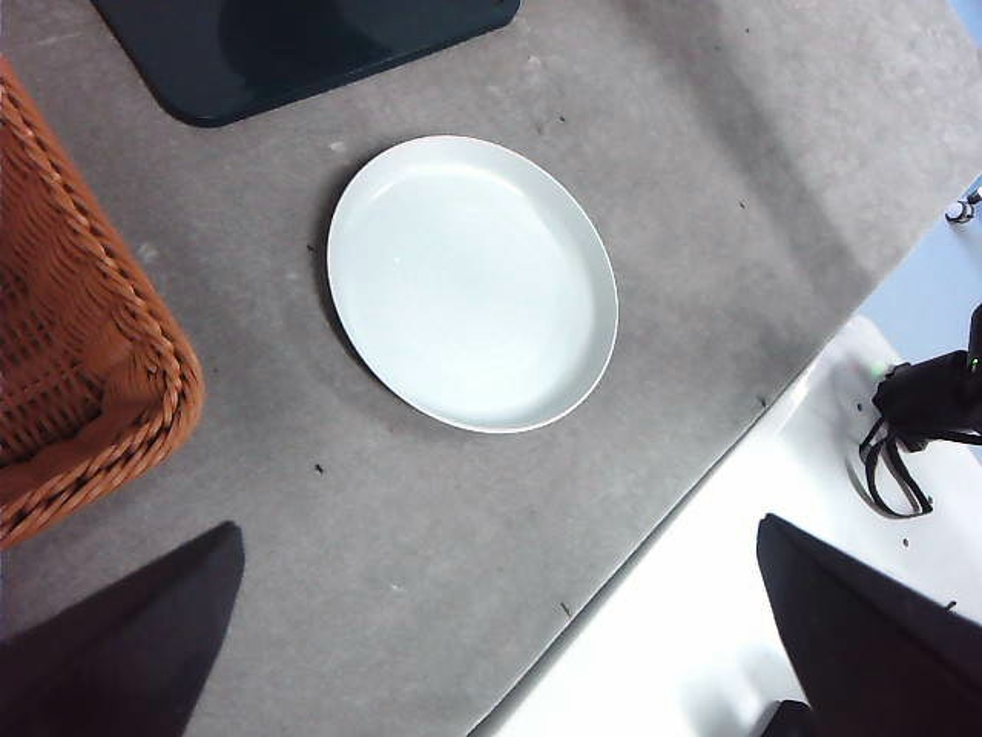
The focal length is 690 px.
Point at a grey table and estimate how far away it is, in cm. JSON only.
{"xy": [721, 261], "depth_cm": 52.8}
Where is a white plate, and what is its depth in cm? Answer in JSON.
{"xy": [471, 283], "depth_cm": 42.2}
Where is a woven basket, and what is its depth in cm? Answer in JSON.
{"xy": [69, 384], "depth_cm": 31.1}
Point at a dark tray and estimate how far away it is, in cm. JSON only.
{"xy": [307, 46], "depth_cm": 41.4}
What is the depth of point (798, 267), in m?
0.565
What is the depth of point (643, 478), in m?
0.443
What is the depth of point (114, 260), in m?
0.280
